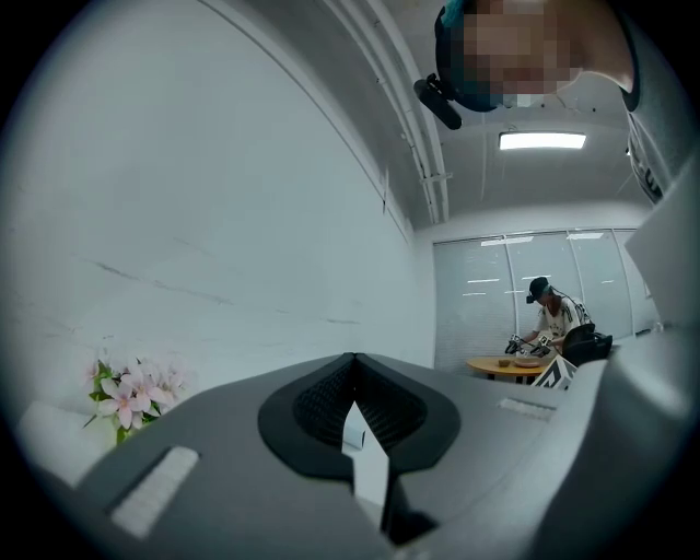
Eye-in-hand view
[INFO] camera range gap the spot at (375, 219) over the spot at (271, 201) (centimeters): 67.9
[INFO] the spot at (310, 218) observed depth (centimeters): 62.2
[INFO] the spot at (302, 147) z-depth (centimeters): 57.6
[INFO] viewer distance to the spot at (358, 271) (centimeters): 91.6
[INFO] 3D distance between the spot at (300, 208) and the spot at (271, 201) (centimeters): 12.3
[INFO] the spot at (384, 324) depth (from camera) (centimeters): 118.6
